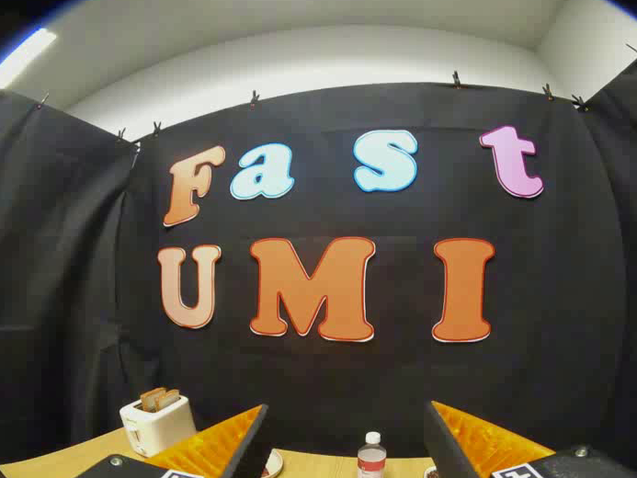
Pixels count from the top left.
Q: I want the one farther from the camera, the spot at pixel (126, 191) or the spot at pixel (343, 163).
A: the spot at pixel (126, 191)
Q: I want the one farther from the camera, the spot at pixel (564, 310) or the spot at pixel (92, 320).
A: the spot at pixel (92, 320)
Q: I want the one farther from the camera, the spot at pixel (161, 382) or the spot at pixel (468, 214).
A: the spot at pixel (161, 382)
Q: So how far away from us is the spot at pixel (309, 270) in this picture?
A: 30.4 inches
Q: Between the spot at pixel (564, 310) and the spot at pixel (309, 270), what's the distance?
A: 27.1 inches
